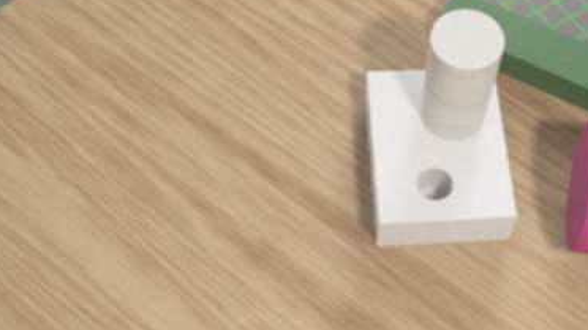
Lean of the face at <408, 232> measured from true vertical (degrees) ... 0 degrees
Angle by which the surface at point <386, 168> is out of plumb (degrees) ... 90 degrees
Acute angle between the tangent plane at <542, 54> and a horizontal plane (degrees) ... 0 degrees
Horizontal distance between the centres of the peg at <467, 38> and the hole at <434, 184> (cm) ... 3 cm
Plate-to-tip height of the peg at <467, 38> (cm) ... 5 cm
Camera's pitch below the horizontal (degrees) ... 61 degrees
